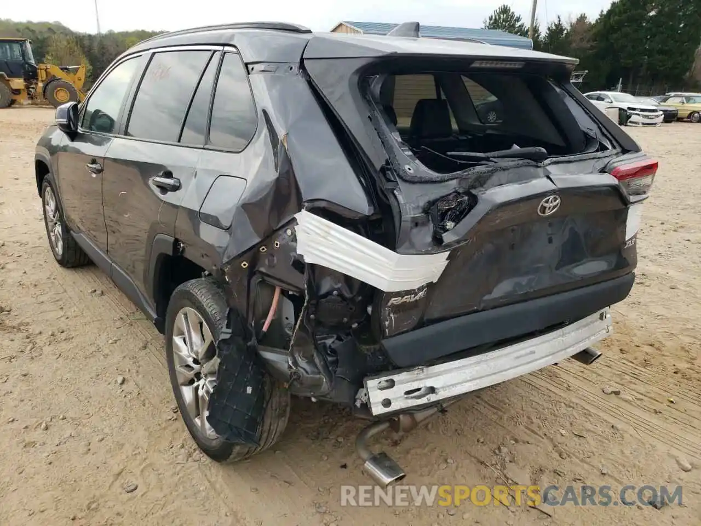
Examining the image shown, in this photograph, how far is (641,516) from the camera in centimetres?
234

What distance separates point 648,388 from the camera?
3.21 metres

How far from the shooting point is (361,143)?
197 centimetres

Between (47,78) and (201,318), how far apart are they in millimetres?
24269

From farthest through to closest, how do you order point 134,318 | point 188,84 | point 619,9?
point 619,9 > point 134,318 > point 188,84

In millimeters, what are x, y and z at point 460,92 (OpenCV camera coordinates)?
(665, -1027, 3258)

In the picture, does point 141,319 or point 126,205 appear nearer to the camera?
point 126,205

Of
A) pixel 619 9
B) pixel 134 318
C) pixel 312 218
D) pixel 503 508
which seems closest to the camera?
pixel 312 218

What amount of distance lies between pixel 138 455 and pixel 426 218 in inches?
73.8

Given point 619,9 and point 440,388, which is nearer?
point 440,388

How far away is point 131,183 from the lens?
3.00 meters

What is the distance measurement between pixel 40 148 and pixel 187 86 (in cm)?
271

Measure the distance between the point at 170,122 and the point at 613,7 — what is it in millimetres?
50480

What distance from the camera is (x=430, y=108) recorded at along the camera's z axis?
10.4 ft

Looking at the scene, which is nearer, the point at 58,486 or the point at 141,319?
the point at 58,486

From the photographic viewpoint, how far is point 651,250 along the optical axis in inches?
219

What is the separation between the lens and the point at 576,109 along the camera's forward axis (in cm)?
283

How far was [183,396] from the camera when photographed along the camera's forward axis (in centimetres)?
271

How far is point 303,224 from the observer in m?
1.88

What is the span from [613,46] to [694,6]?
6.41 m

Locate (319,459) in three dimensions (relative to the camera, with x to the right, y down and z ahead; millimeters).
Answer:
(-155, 968, 2666)

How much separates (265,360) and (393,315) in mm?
567

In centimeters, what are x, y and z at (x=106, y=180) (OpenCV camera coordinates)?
(-150, -51, 334)
